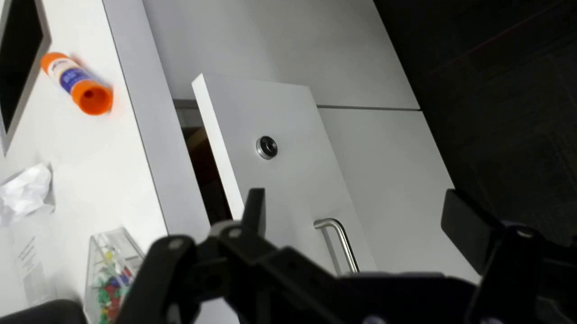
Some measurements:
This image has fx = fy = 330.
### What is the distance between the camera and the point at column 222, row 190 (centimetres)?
Somewhere near 29.7cm.

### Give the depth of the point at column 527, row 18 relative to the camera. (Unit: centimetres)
Approximately 73.0cm.

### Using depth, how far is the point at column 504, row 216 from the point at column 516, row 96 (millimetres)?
The distance is about 284mm.

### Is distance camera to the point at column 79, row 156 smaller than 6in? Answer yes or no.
No.

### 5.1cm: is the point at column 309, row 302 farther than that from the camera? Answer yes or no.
Yes.

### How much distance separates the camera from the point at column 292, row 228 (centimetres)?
The depth is 30.3cm.

